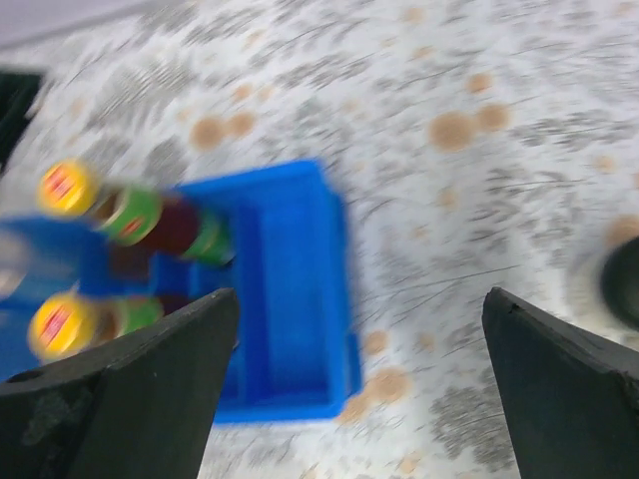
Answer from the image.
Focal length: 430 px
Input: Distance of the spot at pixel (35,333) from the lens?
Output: Depth: 25.5 cm.
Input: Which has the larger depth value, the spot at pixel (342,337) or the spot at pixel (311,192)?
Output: The spot at pixel (311,192) is further.
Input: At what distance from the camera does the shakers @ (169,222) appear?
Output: Looks like 33.3 cm.
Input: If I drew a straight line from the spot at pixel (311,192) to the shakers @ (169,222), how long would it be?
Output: The distance is about 12.6 cm.
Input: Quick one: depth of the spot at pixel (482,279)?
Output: I'd say 36.8 cm.
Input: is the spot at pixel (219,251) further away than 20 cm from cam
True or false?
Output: True
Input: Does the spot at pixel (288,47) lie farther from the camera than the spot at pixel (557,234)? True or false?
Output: True
